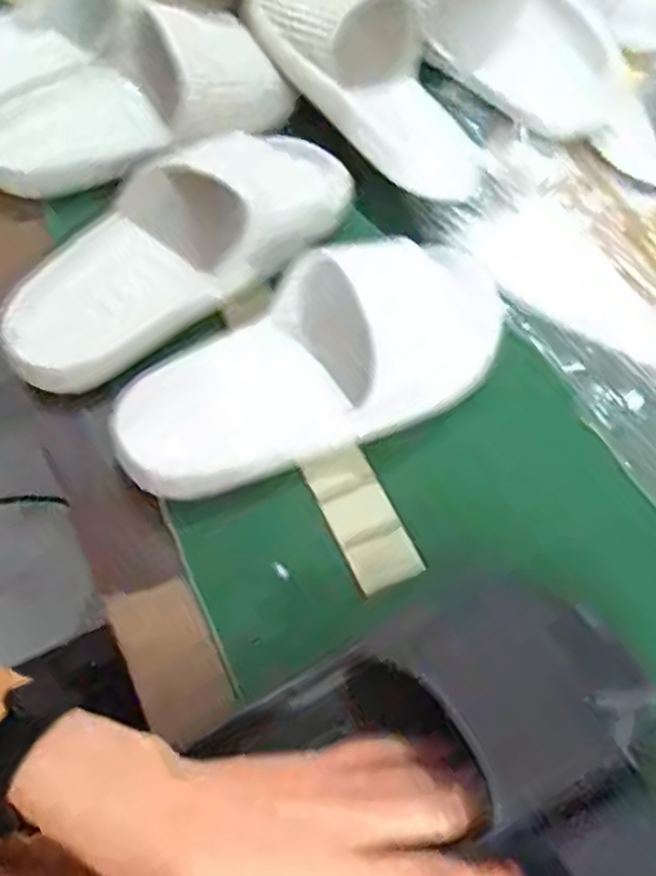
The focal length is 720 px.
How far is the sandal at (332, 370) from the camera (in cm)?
44.2
